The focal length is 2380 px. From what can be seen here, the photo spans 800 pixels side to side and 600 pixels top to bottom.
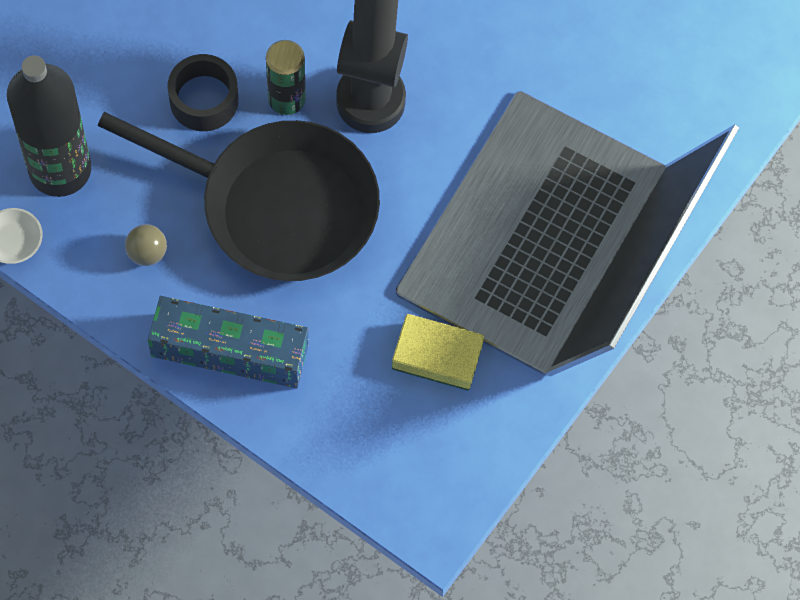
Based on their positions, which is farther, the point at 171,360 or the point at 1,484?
the point at 1,484

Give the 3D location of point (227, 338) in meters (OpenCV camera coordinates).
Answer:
(-0.228, 0.051, 3.146)

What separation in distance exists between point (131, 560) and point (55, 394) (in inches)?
12.10

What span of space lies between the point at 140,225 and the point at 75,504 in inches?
28.79

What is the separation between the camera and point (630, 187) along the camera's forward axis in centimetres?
330.0

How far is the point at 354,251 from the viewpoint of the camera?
10.592 ft

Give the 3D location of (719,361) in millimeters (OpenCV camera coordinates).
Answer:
(526, 101, 3913)

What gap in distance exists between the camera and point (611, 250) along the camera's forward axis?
3266 mm

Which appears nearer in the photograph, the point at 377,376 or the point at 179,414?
the point at 377,376

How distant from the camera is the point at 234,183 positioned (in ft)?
10.816

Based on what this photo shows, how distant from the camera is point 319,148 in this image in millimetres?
3309

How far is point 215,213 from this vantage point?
3.256m

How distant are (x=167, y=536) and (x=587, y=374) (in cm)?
88.6

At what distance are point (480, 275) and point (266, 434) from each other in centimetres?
36.6

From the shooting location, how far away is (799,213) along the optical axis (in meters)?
4.013

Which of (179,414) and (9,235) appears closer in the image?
(9,235)

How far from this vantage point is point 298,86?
3268 millimetres
